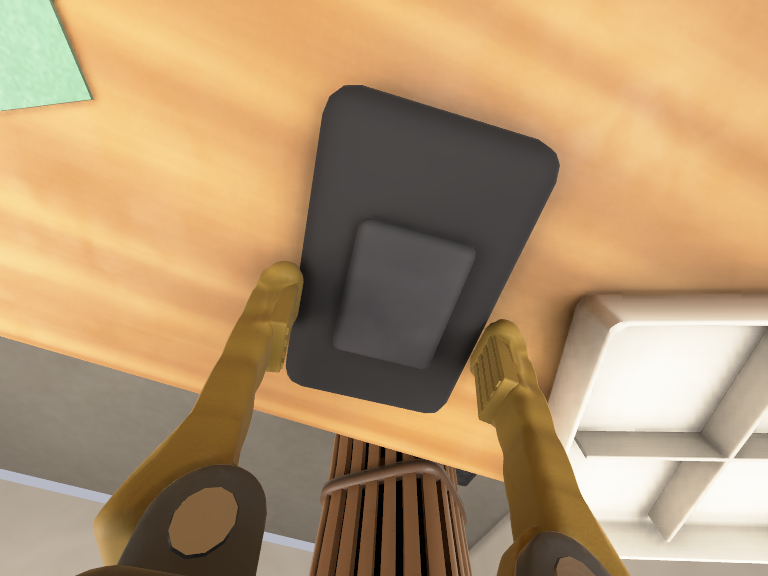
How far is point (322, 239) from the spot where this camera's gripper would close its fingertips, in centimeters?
4.7

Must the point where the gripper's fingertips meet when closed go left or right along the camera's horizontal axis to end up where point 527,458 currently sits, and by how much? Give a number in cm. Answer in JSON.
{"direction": "right", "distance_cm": 3.5}

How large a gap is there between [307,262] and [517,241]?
8.4 cm

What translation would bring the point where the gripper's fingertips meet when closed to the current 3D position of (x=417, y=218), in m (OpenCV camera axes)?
(0.009, -0.040, -0.025)

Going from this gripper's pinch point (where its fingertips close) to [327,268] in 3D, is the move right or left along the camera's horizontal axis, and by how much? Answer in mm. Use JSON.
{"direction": "left", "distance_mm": 26}

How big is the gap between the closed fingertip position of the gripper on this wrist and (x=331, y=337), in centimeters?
2.9

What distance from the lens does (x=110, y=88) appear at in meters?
0.119

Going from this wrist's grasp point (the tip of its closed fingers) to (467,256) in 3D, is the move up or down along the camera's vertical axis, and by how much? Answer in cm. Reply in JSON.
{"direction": "up", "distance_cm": 2.6}

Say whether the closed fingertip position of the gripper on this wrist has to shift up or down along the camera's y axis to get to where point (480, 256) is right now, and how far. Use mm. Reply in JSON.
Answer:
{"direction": "up", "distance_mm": 26}

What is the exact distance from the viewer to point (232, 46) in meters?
0.112

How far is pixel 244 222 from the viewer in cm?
14.2

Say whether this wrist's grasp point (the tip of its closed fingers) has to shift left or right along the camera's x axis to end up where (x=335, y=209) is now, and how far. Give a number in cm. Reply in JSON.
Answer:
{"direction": "left", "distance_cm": 2.1}

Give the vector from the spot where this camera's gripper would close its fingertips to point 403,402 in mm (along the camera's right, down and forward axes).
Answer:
(6, 44, 16)

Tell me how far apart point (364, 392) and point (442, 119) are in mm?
124

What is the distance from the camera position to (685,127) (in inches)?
4.63

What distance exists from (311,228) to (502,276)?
7.9 cm

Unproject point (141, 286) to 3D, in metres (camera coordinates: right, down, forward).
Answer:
(-0.131, -0.001, 0.159)

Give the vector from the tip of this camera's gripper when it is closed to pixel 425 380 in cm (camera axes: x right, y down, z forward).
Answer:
(1.7, 3.1, 0.9)

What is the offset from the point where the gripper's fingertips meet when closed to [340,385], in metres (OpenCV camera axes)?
(-0.025, 0.035, 0.013)

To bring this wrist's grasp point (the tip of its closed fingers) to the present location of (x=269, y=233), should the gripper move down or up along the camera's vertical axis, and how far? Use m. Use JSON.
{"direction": "up", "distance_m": 0.041}
